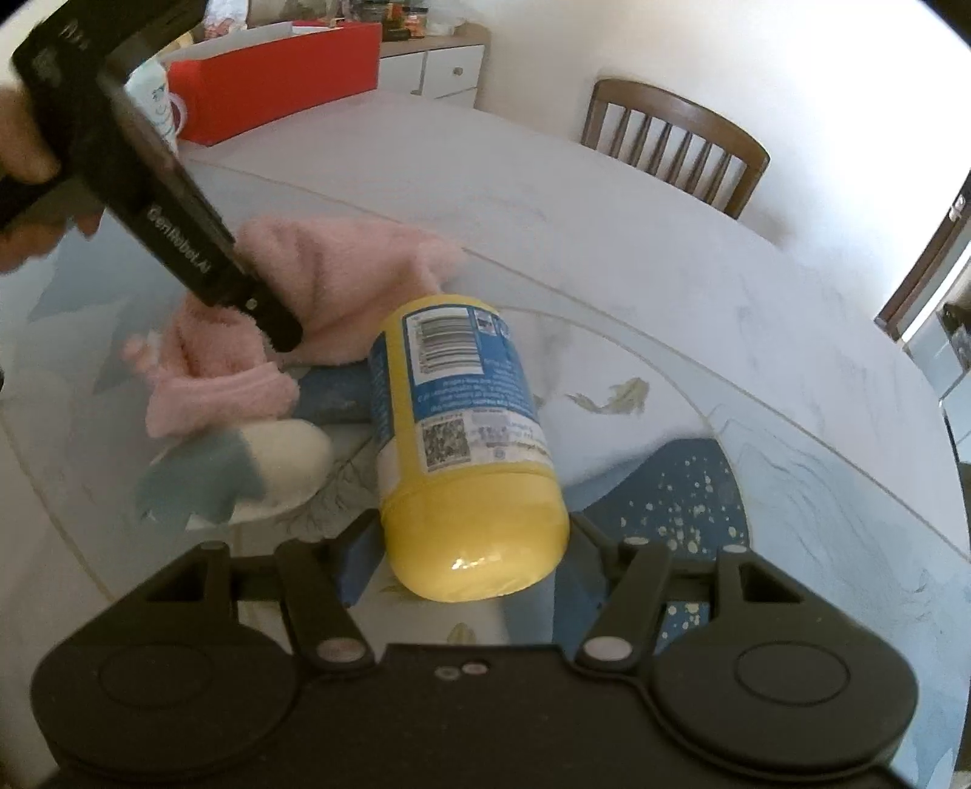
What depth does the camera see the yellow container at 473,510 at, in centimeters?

11.5 centimeters

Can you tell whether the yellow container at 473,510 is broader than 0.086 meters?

No

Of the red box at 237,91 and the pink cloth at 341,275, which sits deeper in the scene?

The red box

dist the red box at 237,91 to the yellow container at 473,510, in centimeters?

53.7 centimeters

